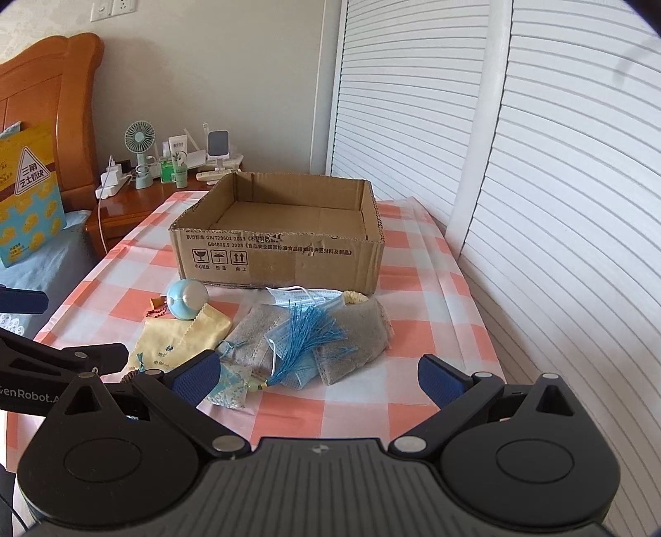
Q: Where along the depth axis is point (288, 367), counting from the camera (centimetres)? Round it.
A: The camera is separated from point (288, 367) by 26 cm.
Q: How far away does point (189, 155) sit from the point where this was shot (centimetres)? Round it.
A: The depth at point (189, 155) is 93 cm.
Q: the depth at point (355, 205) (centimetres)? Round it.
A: From the look of it, point (355, 205) is 56 cm from the camera.
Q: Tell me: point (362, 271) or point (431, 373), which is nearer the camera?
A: Of point (362, 271) and point (431, 373), nearest the camera position is point (431, 373).
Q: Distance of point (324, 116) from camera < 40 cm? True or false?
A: false
